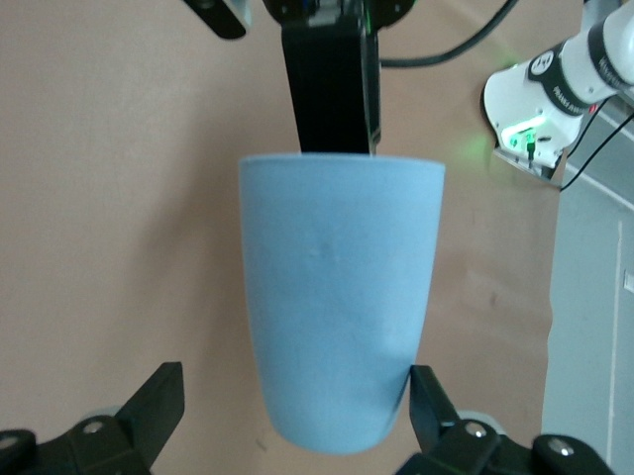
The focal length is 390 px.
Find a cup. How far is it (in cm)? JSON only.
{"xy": [340, 227], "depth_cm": 11.9}
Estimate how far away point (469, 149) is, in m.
0.703
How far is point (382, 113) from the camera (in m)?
0.626
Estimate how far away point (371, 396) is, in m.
0.138
